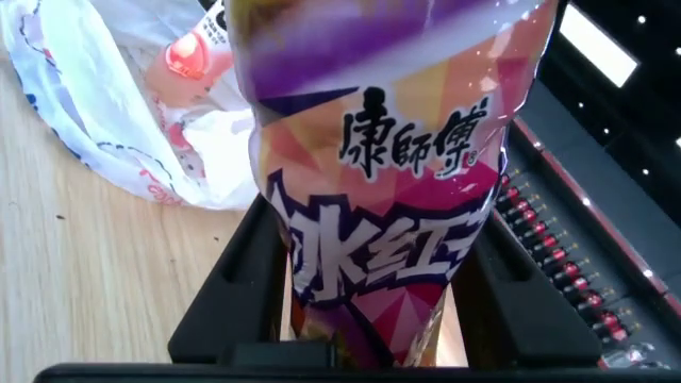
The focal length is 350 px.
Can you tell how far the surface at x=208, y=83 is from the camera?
39.7 cm

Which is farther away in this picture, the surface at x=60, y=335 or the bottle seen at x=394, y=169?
the surface at x=60, y=335

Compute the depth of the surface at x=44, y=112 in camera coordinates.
24.3 cm

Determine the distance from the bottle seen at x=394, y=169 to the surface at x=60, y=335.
21.3 cm

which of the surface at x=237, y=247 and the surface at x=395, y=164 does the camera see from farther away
the surface at x=237, y=247

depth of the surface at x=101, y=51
26.3 cm

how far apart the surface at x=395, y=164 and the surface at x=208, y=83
39.2 cm

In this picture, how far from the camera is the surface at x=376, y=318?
8.4 cm

